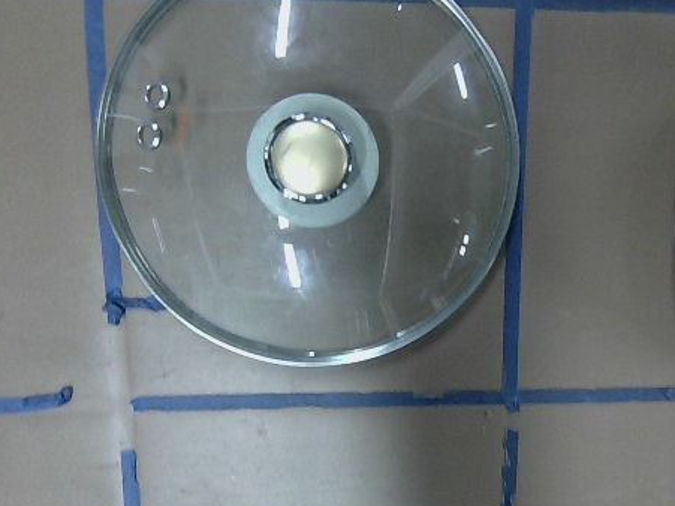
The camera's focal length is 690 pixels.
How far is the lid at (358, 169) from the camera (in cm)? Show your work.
Actual size ≈ 24.2 cm
Endpoints: (96, 169), (517, 169)
Size in the image = 517 − 96 = 421 px
Depth = focal length × actual size / size in the image = 690 × 24.2 / 421 = 39.7 cm
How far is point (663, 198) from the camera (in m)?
0.428
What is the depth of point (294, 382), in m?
0.431
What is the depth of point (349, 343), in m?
0.429
